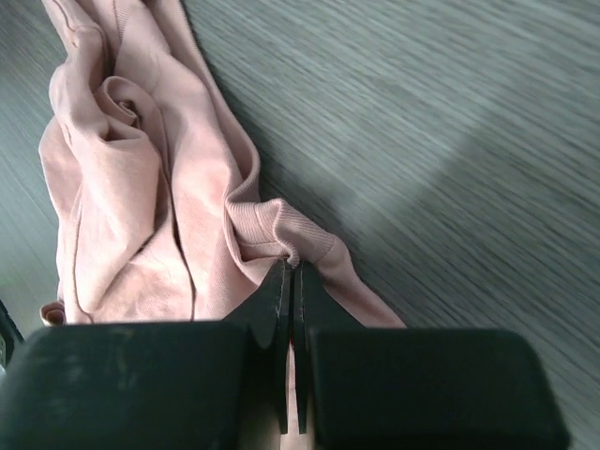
Query: Work out how far the gripper fingertips are from the pink cloth at <170, 236>.
Options: 110 millimetres | 35 millimetres | 75 millimetres | 51 millimetres
Result: 75 millimetres
